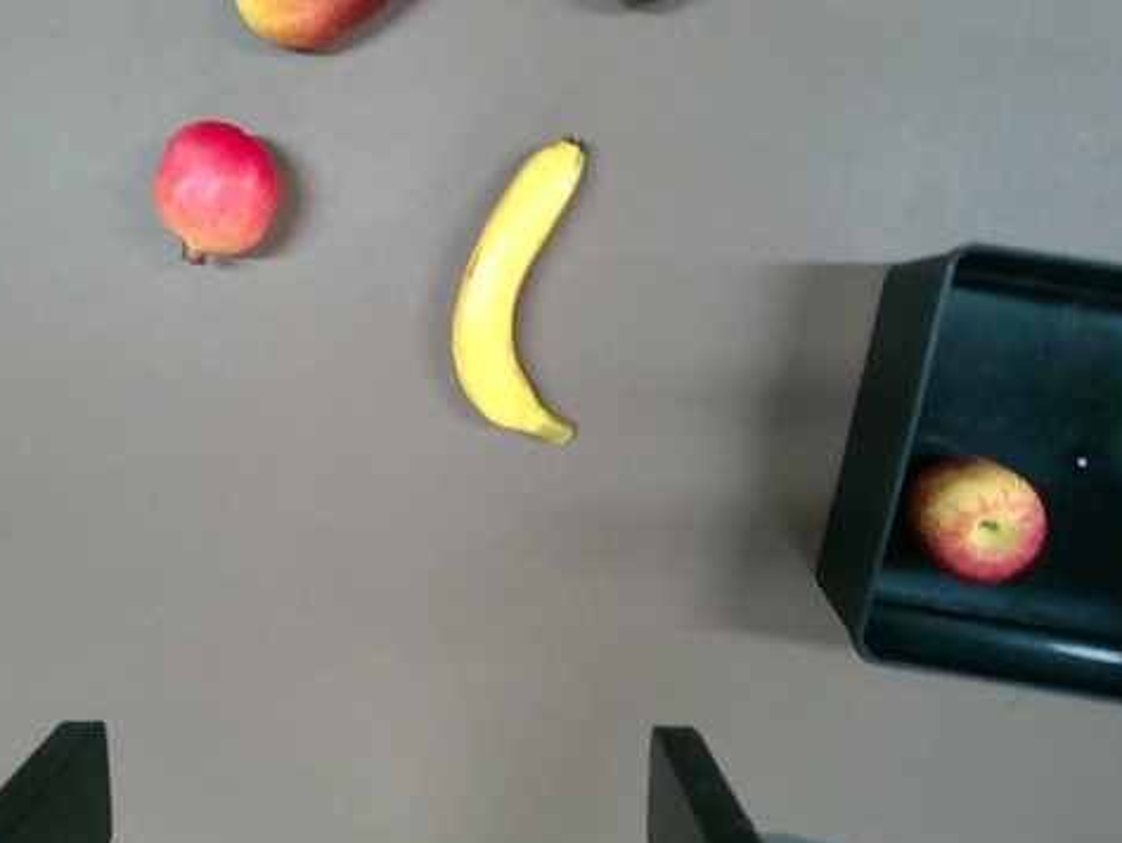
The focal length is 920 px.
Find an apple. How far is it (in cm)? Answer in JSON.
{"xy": [976, 522], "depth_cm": 54.1}
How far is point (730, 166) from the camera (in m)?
0.582
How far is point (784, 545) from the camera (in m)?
0.622
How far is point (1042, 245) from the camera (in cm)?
57.6
